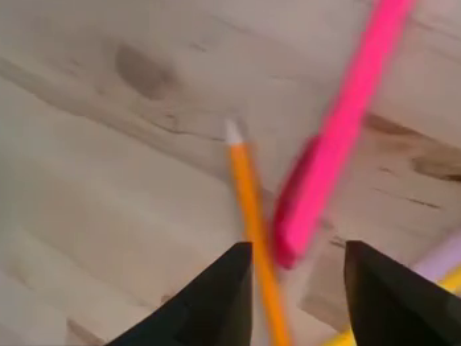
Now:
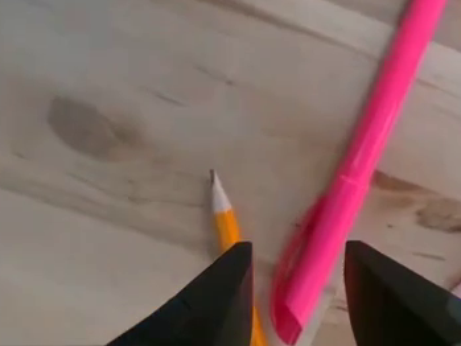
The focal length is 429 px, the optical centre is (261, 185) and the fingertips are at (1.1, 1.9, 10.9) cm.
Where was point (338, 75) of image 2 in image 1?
[337, 21]
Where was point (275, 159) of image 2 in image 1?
[282, 99]
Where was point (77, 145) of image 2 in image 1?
[134, 85]
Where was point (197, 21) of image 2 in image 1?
out of view
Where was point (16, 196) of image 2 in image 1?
[97, 124]
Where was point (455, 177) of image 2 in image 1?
[452, 125]
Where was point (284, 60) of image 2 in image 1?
[289, 8]
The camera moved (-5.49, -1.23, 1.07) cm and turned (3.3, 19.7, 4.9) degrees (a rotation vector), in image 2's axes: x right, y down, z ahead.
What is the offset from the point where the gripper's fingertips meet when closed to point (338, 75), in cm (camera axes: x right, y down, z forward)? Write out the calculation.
Match in image 1: (337, 21)
Lens distortion: small
Corrected for the turn = (337, 21) rotated by (-3.3, -19.7, -4.9) degrees = (175, 49)
Disparity in x = 175 − 338 = -163 px
Pixels from centre = 175 − 261 = -86 px
Depth = (focal length × move right − pixels from centre × move ahead) / disparity = (429 × (-5.49) − (-86) × 1.07) / (-163) = (-2355.21 − (-92.02)) / (-163) = -2263.19 / (-163) = 13.9 cm
Right of the camera = (x − centre x) × depth / focal length = (338 − 261) × 13.9 / 429 = 2.5 cm
Down from the camera = (y − centre y) × depth / focal length = (75 − 185) × 13.9 / 429 = -3.6 cm
Offset = (right, down, depth) − fingertips = (2.5, -3.6, 13.9) − (1.1, 1.9, 10.9) = (1.4, -5.5, 3.0) cm
If I closed now, would that point be between the fingertips? no
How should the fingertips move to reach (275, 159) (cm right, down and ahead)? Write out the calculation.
Match in image 1: (282, 99)
Lens distortion: small
Corrected for the turn = (282, 99) rotated by (-3.3, -19.7, -4.9) degrees = (125, 126)
Disparity in x = 125 − 275 = -150 px
Pixels from centre = 125 − 261 = -136 px
Depth = (focal length × move right − pixels from centre × move ahead) / disparity = (429 × (-5.49) − (-136) × 1.07) / (-150) = (-2355.21 − (-145.52)) / (-150) = -2209.69 / (-150) = 14.7 cm
Right of the camera = (x − centre x) × depth / focal length = (275 − 261) × 14.7 / 429 = 0.5 cm
Down from the camera = (y − centre y) × depth / focal length = (159 − 185) × 14.7 / 429 = -0.9 cm
Offset = (right, down, depth) − fingertips = (0.5, -0.9, 14.7) − (1.1, 1.9, 10.9) = (-0.6, -2.8, 3.8) cm
If I closed now, would that point be between the fingertips? no
